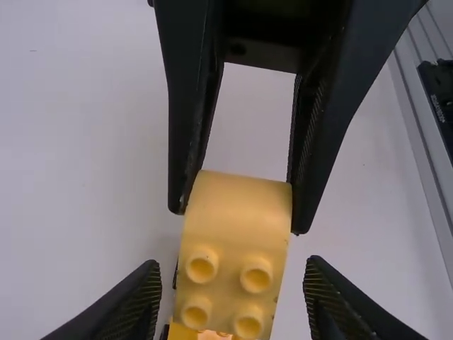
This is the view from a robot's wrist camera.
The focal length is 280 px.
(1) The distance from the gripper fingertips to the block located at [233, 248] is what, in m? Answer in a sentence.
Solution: From the end effector fingertips to the block located at [233, 248] it is 0.021 m.
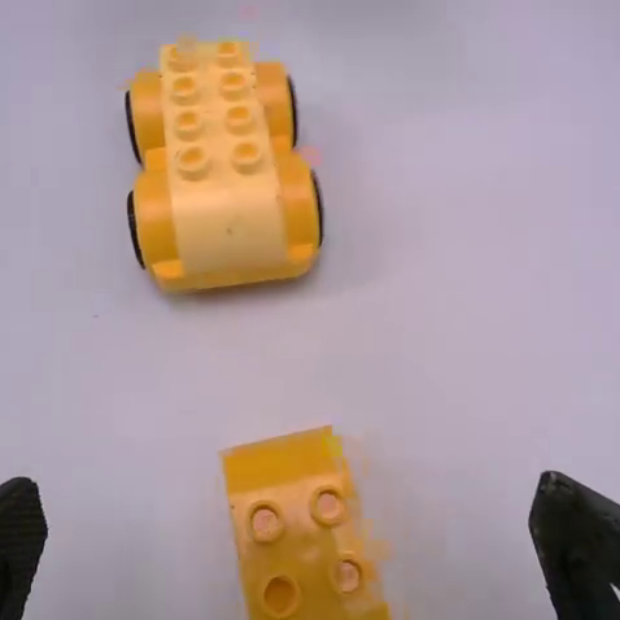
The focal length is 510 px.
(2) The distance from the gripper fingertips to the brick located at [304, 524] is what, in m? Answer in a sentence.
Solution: From the end effector fingertips to the brick located at [304, 524] it is 0.025 m.
